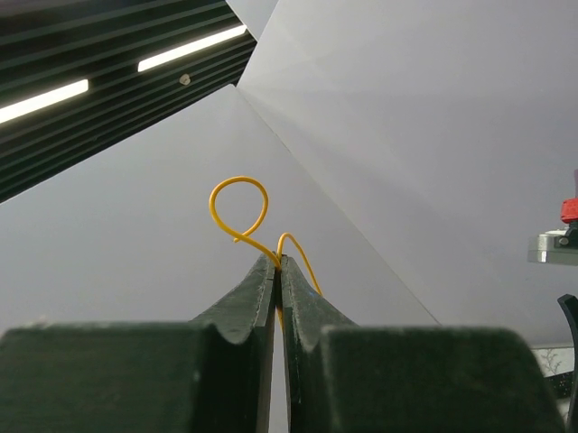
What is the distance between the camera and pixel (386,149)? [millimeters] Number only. 780
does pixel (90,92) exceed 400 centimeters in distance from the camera No.
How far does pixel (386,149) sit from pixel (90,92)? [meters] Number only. 2.237
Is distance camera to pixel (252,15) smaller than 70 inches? Yes.
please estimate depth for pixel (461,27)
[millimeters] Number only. 555
